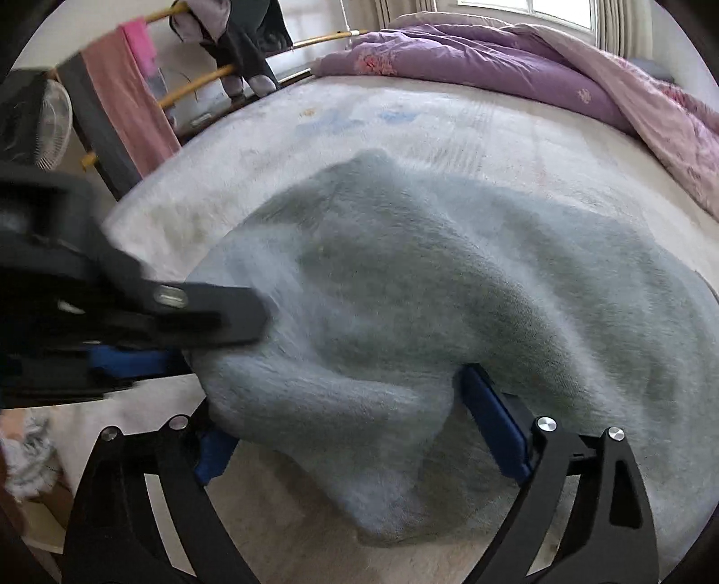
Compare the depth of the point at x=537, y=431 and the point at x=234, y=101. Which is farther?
Farther: the point at x=234, y=101

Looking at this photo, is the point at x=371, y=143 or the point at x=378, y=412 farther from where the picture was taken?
the point at x=371, y=143

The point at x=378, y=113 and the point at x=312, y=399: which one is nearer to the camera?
Pretty sure it's the point at x=312, y=399.

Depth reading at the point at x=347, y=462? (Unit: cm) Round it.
Around 9 cm.

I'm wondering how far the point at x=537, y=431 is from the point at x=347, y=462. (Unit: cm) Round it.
About 7 cm.

